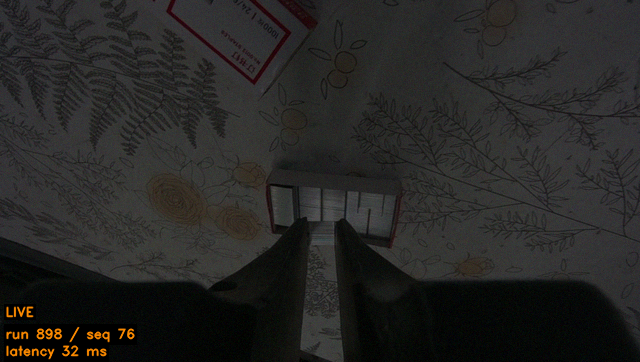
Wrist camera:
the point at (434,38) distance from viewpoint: 12.9 centimeters.
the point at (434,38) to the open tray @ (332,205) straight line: 9.2 centimeters.
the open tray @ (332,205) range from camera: 17.5 centimeters.
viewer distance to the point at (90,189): 21.2 centimeters.
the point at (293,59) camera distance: 14.3 centimeters.
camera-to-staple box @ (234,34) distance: 12.6 centimeters.
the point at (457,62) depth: 13.2 centimeters.
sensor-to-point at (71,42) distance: 15.7 centimeters.
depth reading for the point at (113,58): 15.8 centimeters.
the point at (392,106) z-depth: 14.7 centimeters.
